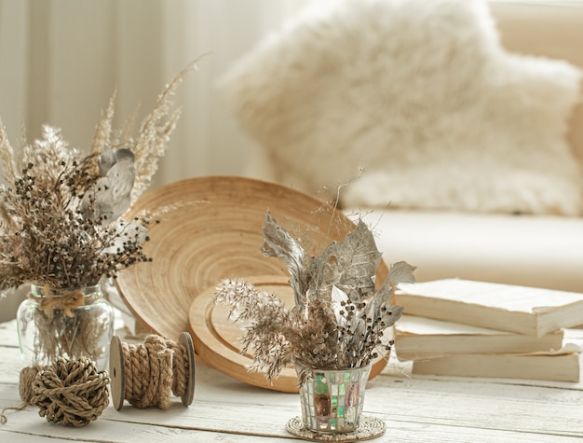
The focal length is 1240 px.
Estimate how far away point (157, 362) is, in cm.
124.8
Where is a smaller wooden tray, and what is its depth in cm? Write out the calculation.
Position in the image: (229, 334)
Endpoints: (188, 315), (369, 379)
Apparent size = sqrt((369 - 188)^2 + (379 - 315)^2) = 192 px
Actual size: about 21.4 cm
Depth = focal length * actual size / apparent size = 1240 * 21.4 / 192 = 138.2 cm
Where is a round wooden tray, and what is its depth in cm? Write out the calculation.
Position in the image: (215, 242)
Endpoints: (116, 283), (319, 200)
Apparent size = sqrt((319 - 116)^2 + (283 - 200)^2) = 219 px
Actual size: about 27.5 cm
Depth = focal length * actual size / apparent size = 1240 * 27.5 / 219 = 155.7 cm
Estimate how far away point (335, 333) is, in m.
1.16
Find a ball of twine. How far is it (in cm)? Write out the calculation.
Position in the image: (66, 391)
Endpoints: (20, 385), (108, 395)
Apparent size = sqrt((108 - 20)^2 + (395 - 385)^2) = 89 px
Actual size: about 8.8 cm
Depth = focal length * actual size / apparent size = 1240 * 8.8 / 89 = 122.6 cm
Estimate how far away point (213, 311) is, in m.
1.43
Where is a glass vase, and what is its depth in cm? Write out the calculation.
Position in the image: (64, 325)
Endpoints: (18, 327), (113, 324)
Apparent size = sqrt((113 - 18)^2 + (327 - 324)^2) = 95 px
Actual size: about 10.2 cm
Depth = focal length * actual size / apparent size = 1240 * 10.2 / 95 = 133.1 cm
